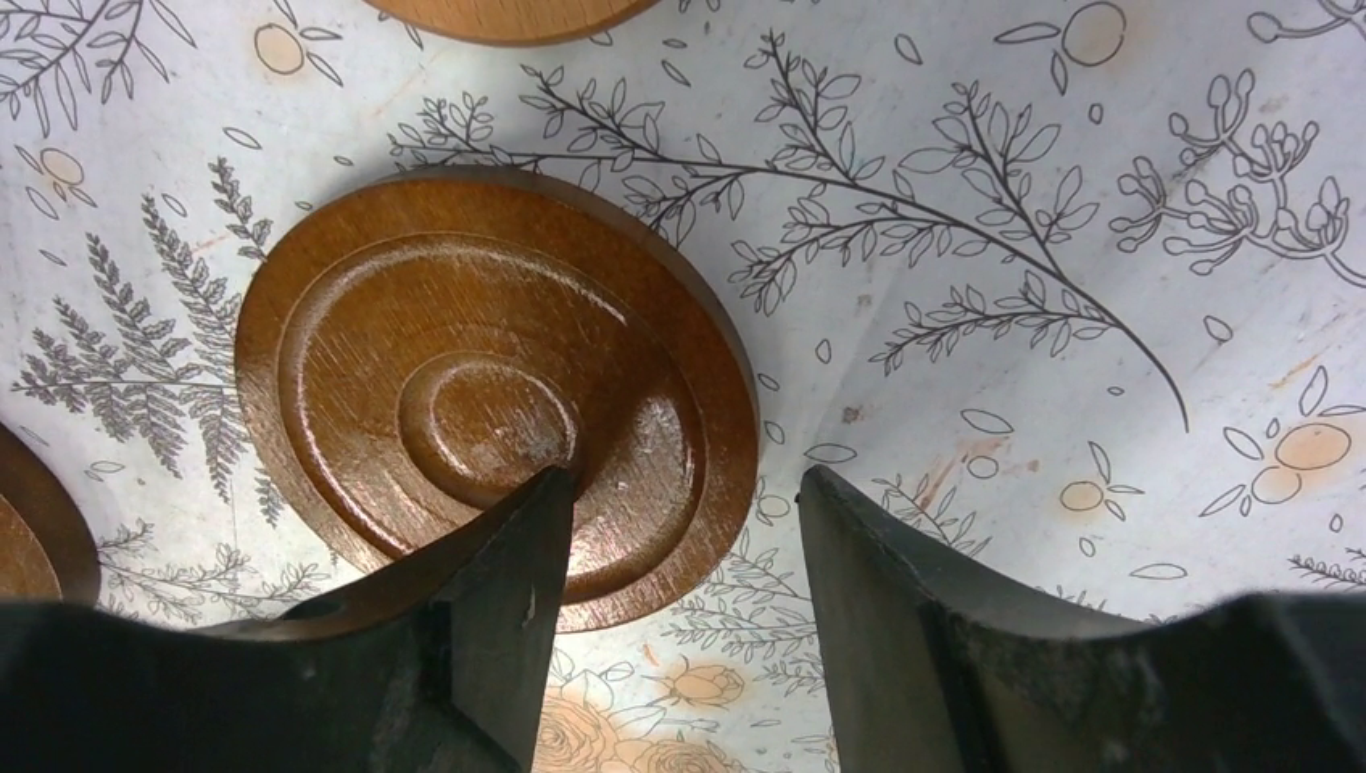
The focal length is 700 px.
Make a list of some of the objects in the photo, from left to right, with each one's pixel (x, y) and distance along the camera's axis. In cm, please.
brown wooden coaster: [47, 546], 17.7 cm
brown wooden coaster: [416, 348], 13.4 cm

